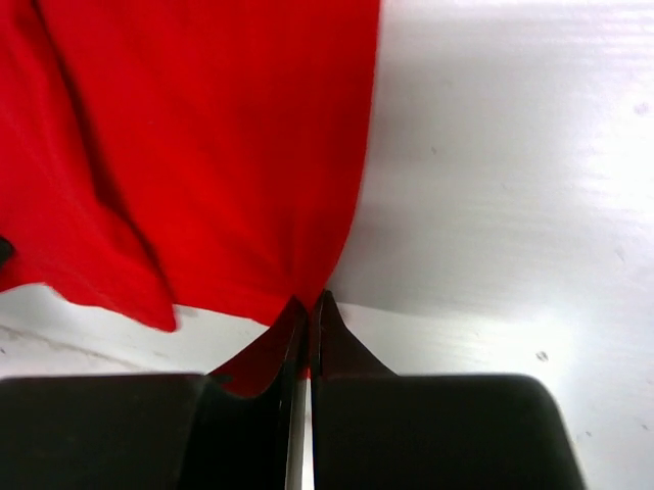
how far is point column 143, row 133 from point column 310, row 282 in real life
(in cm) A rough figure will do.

Close to 8 centimetres.

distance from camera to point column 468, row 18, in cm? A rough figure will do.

The depth is 9 centimetres.

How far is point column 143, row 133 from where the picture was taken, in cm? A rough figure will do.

I'd estimate 14 centimetres.

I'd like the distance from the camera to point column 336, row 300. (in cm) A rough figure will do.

15 centimetres or so.

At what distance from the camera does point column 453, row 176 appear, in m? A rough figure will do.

0.11 metres or so.

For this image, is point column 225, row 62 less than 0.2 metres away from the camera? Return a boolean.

True

